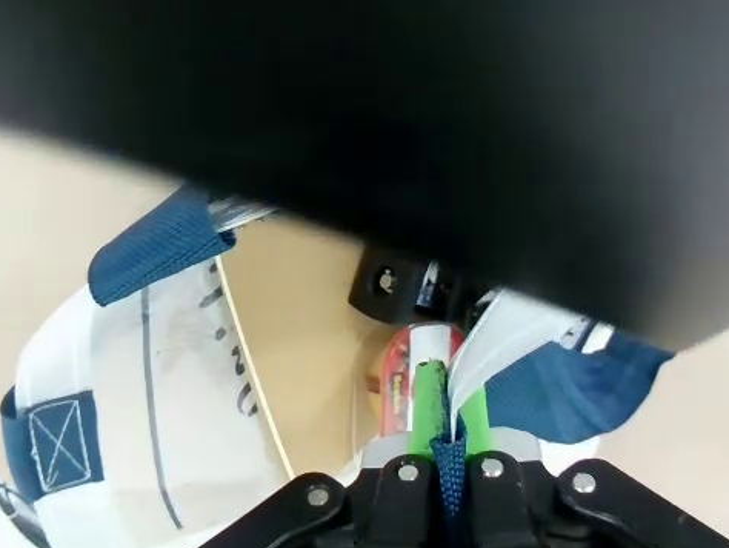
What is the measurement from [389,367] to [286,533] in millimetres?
184

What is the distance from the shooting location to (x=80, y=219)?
309mm

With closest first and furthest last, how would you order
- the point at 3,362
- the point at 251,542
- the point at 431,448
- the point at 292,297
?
the point at 251,542, the point at 431,448, the point at 292,297, the point at 3,362

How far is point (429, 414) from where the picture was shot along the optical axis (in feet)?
0.404

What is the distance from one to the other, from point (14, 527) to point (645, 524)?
25.78 inches

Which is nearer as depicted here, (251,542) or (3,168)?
(251,542)

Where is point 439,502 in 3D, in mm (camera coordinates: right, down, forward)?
(15, 44, 101)

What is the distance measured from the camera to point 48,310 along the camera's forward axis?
322 mm

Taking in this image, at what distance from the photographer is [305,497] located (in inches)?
3.86

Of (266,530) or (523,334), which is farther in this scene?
(523,334)

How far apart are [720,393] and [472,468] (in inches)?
13.61

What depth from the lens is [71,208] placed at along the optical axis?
308 mm

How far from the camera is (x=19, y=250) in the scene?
312 mm

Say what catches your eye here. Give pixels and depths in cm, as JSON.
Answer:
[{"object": "navy strap handle", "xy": [446, 464], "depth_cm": 10.9}]

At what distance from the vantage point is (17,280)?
1.040 ft

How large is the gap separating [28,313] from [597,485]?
35.1 centimetres

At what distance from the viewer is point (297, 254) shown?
0.259 m

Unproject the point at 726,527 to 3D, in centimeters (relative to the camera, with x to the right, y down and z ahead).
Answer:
(31.8, 22.1, 37.9)
